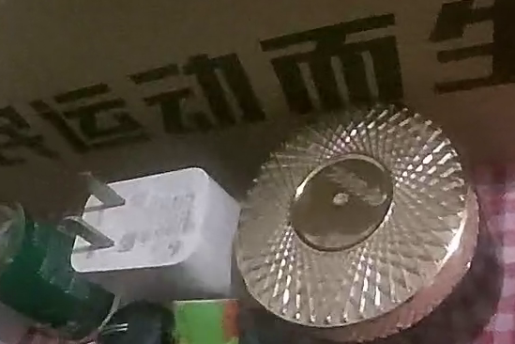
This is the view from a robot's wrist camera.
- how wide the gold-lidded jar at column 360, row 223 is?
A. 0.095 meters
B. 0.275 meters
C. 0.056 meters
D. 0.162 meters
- C.
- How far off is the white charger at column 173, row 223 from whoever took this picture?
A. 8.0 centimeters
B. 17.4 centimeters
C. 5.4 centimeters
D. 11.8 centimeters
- B.
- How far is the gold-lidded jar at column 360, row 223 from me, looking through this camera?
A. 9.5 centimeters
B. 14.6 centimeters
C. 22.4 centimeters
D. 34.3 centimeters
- B.
